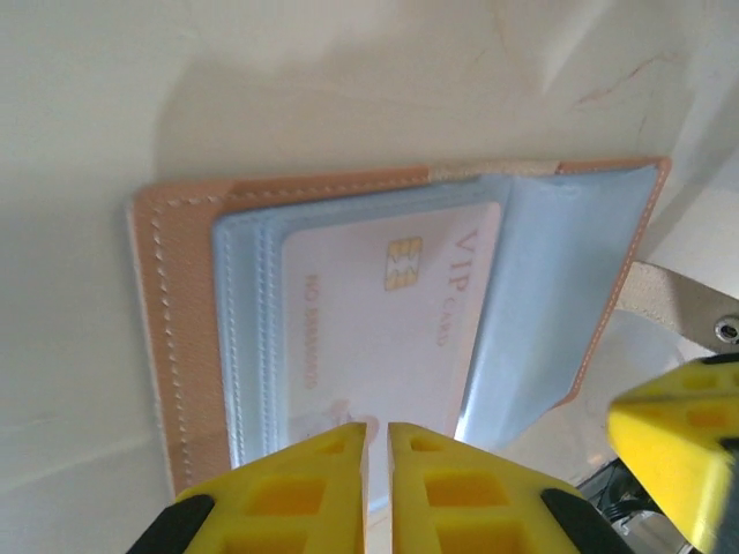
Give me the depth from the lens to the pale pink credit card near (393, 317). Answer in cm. 11
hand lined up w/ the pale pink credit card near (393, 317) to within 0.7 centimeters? no
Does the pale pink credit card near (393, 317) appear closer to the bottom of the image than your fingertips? no
